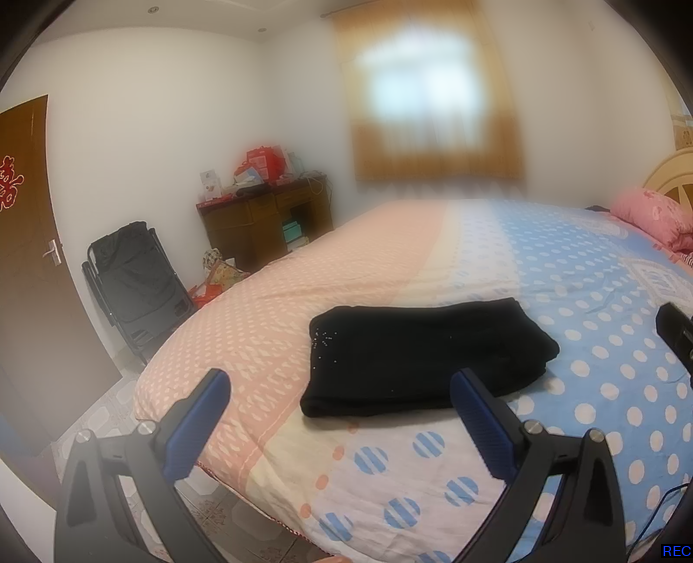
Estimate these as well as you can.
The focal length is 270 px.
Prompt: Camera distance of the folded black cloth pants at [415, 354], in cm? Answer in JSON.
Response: {"value_cm": 27.2}

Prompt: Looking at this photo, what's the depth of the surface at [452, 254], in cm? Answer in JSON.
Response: {"value_cm": 59.2}

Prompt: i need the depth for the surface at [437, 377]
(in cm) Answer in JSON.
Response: {"value_cm": 24.0}

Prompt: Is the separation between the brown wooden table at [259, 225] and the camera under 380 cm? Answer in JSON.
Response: {"value": true}

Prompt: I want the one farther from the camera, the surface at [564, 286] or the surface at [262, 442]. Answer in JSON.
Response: {"value": "surface at [564, 286]"}

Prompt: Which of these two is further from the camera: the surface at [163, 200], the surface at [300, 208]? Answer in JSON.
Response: {"value": "surface at [300, 208]"}

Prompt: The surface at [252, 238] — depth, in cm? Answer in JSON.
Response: {"value_cm": 174.4}

